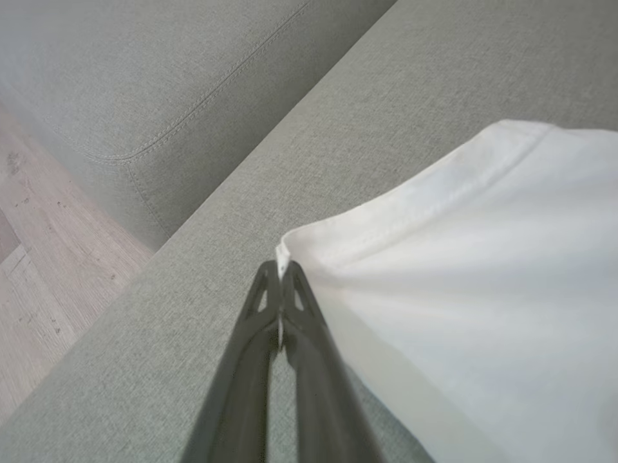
Q: Depth reading at pixel x=331, y=158? Round it.
A: 21 cm
Q: Say how far pixel x=331, y=158 is from pixel x=498, y=82. Round it.
A: 11 cm
Q: I'd like the distance from the camera to pixel x=338, y=185. Round it.
A: 19 cm
Q: How far off is pixel x=273, y=118 from whoever took this picture? Round it.
A: 39 cm
